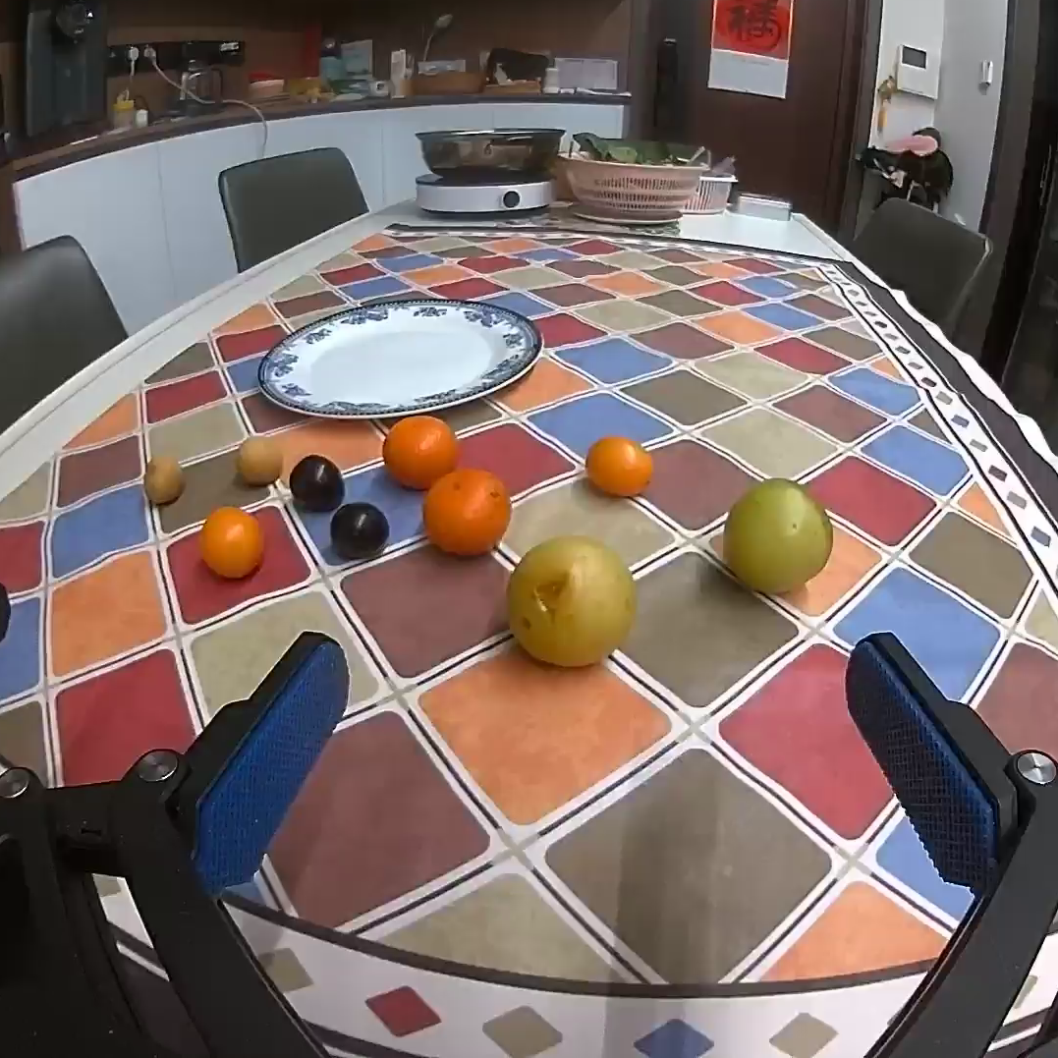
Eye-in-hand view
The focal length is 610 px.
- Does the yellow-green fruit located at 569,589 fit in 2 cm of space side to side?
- No
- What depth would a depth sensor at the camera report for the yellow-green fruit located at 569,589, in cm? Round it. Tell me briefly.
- Maybe 20 cm.
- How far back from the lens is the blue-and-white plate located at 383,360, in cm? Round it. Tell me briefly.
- Estimated at 44 cm.
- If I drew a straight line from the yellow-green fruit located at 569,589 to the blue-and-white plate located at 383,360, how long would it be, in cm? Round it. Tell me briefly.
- About 31 cm apart.
